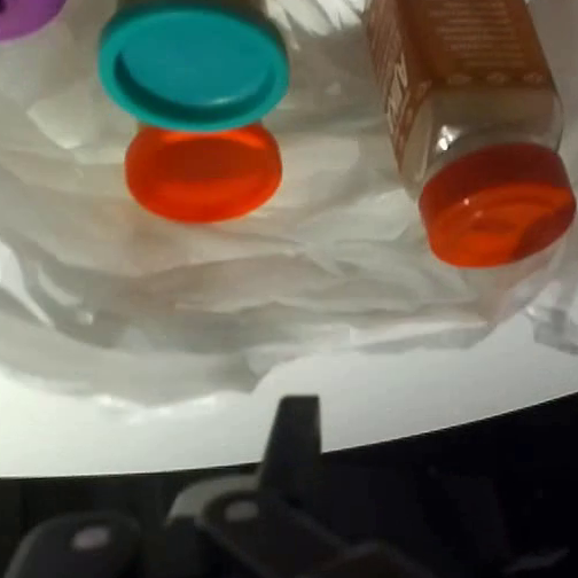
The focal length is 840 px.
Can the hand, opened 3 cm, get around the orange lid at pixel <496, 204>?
nope
